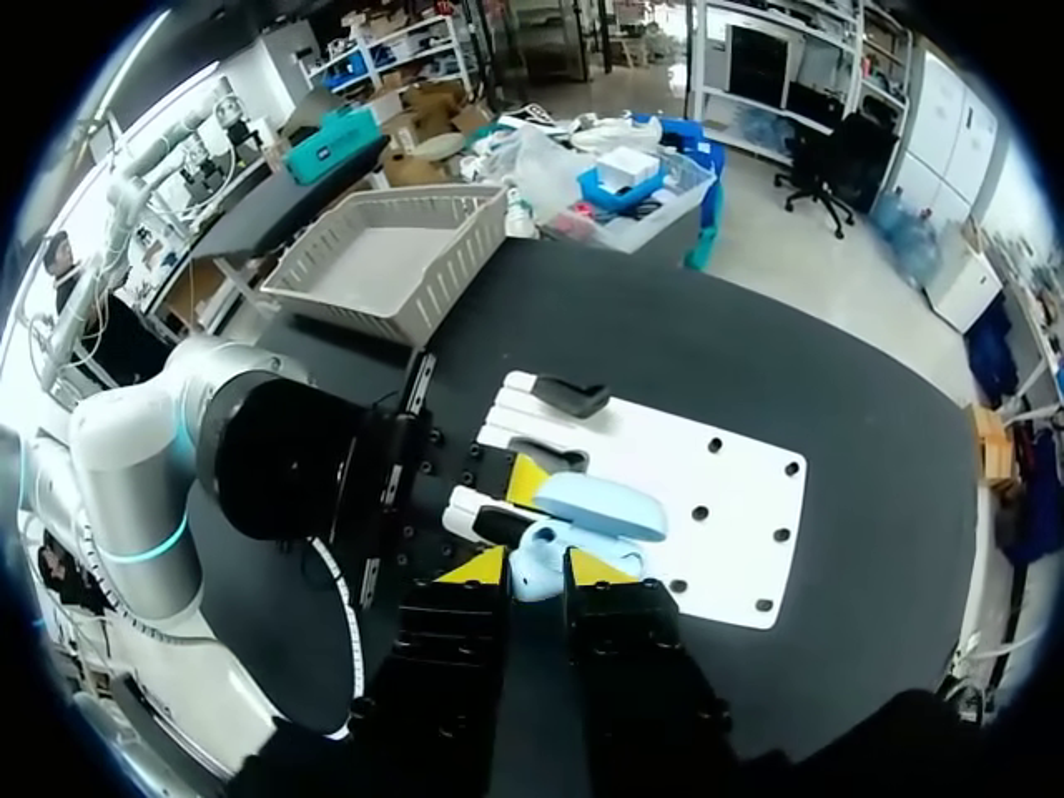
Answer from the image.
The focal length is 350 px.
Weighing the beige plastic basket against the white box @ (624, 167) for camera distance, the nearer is the beige plastic basket.
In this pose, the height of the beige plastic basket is 8.1 centimeters.
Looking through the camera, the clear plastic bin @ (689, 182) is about 58.8 centimeters away.
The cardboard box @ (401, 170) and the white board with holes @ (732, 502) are 183.8 centimeters apart.
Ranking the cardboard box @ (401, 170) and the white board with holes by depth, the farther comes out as the cardboard box.
